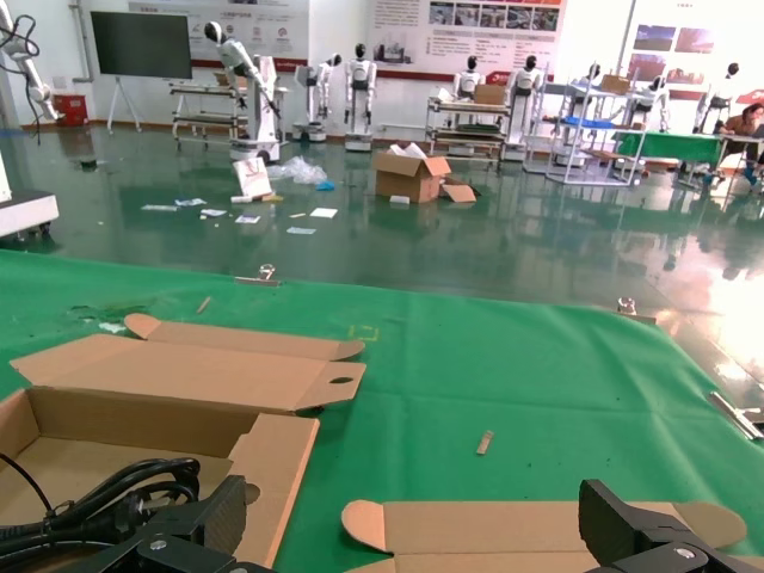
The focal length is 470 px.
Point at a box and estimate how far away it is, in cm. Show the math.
Location: (412, 178)
Opposite edges: (376, 175), (439, 181)
Size in the image = sqrt((439 - 376)**2 + (181 - 175)**2) = 63 px
Real size ~ 56.6 cm
Depth = focal length * real size / size in the image = 470 * 56.6 / 63 = 422.3 cm
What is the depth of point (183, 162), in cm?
477.7
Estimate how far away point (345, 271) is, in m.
2.751
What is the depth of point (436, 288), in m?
2.609
